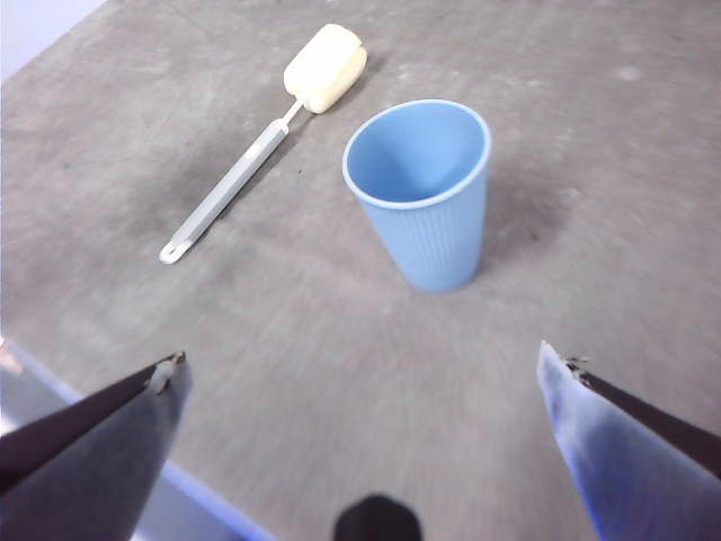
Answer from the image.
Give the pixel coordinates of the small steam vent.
Not found
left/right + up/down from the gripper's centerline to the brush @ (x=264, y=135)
Left by 10 centimeters; up by 2 centimeters
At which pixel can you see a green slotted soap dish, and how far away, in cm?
Green slotted soap dish not found
